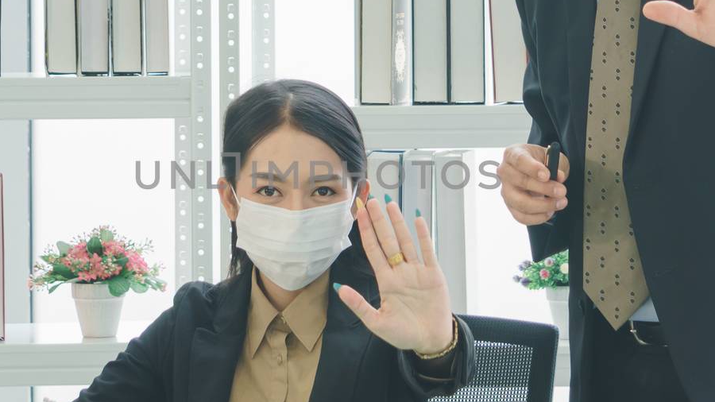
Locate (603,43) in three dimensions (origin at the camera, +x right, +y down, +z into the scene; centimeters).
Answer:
(31, -20, 139)

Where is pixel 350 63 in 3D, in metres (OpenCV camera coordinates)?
(-0.02, -0.38, 2.95)

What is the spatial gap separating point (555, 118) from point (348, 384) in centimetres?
49

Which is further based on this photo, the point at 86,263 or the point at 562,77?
the point at 86,263

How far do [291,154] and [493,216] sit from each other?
5.18 ft

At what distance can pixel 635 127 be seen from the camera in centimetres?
131

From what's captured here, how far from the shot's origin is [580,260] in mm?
1431

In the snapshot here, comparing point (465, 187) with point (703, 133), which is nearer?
point (703, 133)

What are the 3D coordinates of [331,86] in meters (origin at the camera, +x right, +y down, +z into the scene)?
(-0.07, -0.32, 2.95)

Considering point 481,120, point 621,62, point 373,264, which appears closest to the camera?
point 373,264

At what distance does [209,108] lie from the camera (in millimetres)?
2039

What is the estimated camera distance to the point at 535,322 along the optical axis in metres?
1.38

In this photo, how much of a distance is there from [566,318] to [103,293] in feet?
3.06

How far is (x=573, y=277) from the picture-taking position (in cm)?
144

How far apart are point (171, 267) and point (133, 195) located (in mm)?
228

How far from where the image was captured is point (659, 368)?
134 centimetres

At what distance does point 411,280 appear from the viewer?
1147 millimetres

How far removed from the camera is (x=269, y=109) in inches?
56.9

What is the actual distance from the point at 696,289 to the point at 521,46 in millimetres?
926

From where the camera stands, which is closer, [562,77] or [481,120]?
[562,77]

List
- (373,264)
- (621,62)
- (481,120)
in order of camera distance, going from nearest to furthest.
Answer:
1. (373,264)
2. (621,62)
3. (481,120)

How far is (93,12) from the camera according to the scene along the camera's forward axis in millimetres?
2052

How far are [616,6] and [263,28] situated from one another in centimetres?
94
